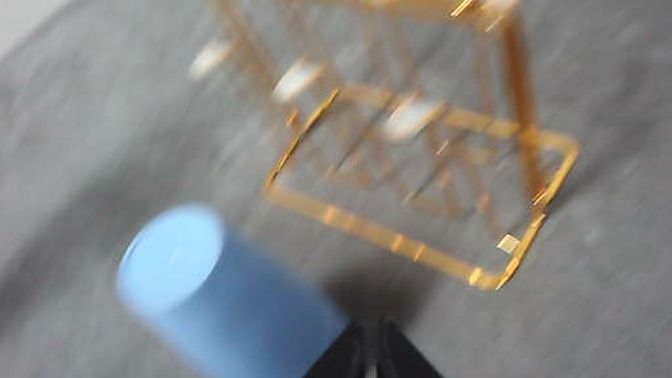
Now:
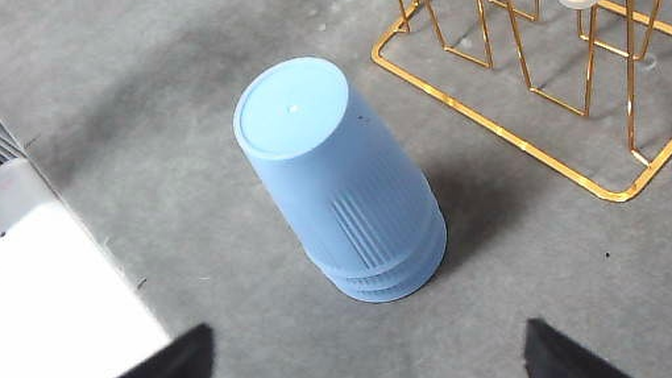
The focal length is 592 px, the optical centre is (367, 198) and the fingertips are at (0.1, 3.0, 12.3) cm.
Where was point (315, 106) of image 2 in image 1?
[192, 251]
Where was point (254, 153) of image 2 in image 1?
[142, 303]
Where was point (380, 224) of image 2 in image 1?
[281, 345]
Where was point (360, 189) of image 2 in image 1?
[253, 317]
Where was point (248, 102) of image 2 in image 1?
[131, 256]
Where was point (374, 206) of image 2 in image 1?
[272, 330]
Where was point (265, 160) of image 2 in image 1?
[154, 307]
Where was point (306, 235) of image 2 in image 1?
[213, 368]
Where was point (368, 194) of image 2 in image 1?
[263, 320]
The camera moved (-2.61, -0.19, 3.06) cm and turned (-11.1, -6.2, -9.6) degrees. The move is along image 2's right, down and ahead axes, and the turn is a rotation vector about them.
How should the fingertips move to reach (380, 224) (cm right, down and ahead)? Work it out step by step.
Same point in image 1: (281, 345)
Lens distortion: small
With the camera's turn undone = (281, 345) rotated by (11.1, 6.2, 9.6) degrees = (334, 216)
Disparity in x = 334 - 380 = -46 px
Pixels from centre = 334 - 367 = -33 px
Depth = (focal length × move right - pixels from centre × move ahead) / disparity = (592 × (-2.61) - (-33) × 3.06) / (-46) = (-1545.12 - (-100.98)) / (-46) = -1444.14 / (-46) = 31.4 cm
Right of the camera = (x - centre x) × depth / focal length = (380 - 367) × 31.4 / 592 = 0.7 cm
Down from the camera = (y - centre y) × depth / focal length = (224 - 198) × 31.4 / 592 = 1.4 cm
Offset = (right, down, depth) - fingertips = (0.7, 1.4, 31.4) - (0.1, 3.0, 12.3) = (0.6, -1.6, 19.1) cm
Between the fingers? no
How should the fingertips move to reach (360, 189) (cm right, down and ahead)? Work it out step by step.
Same point in image 1: (253, 317)
Lens distortion: small
With the camera's turn undone = (253, 317) rotated by (11.1, 6.2, 9.6) degrees = (311, 186)
Disparity in x = 311 - 360 = -49 px
Pixels from centre = 311 - 367 = -56 px
Depth = (focal length × move right - pixels from centre × move ahead) / disparity = (592 × (-2.61) - (-56) × 3.06) / (-49) = (-1545.12 - (-171.36)) / (-49) = -1373.76 / (-49) = 28.0 cm
Right of the camera = (x - centre x) × depth / focal length = (360 - 367) × 28.0 / 592 = -0.3 cm
Down from the camera = (y - centre y) × depth / focal length = (189 - 198) × 28.0 / 592 = -0.4 cm
Offset = (right, down, depth) - fingertips = (-0.3, -0.4, 28.0) - (0.1, 3.0, 12.3) = (-0.4, -3.4, 15.7) cm
Between the fingers? no
